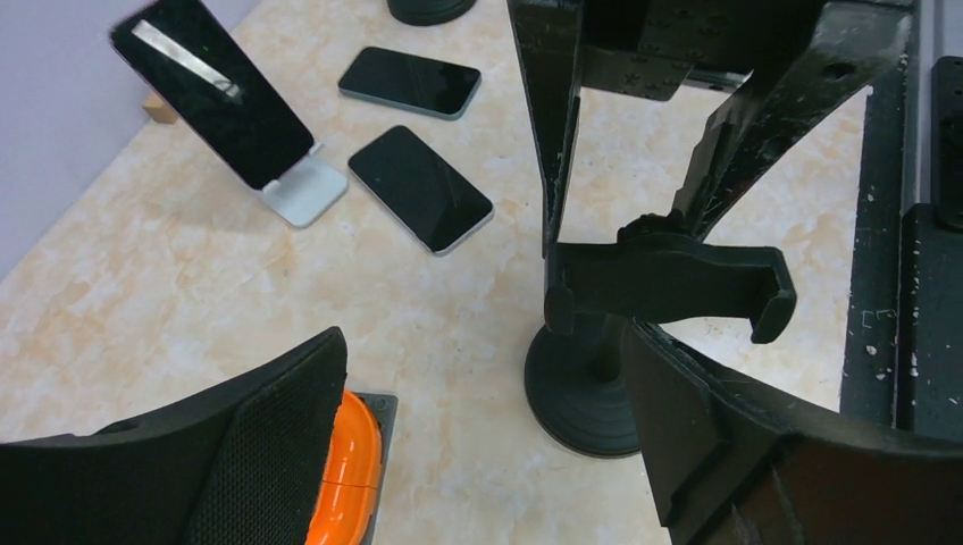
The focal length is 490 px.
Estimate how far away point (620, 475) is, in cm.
32.7
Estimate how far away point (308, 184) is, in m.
0.465
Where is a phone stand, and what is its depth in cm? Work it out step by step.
Pixel: (309, 187)
Edges: (277, 213), (332, 168)
Span in the image = √((332 − 277)² + (213 − 168)²) = 71 px
Actual span ≈ 6.6 cm
Distance from the camera = focal length × actual span ÷ span in the image = 490 × 6.6 ÷ 71 = 45.5 cm
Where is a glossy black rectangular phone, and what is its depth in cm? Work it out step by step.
Pixel: (172, 40)
Edges: (182, 117), (247, 57)
Span in the image = √((247 − 182)² + (117 − 57)²) = 88 px
Actual span ≈ 6.9 cm
Distance from the camera = focal length × actual span ÷ span in the image = 490 × 6.9 ÷ 88 = 38.4 cm
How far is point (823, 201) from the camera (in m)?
0.410
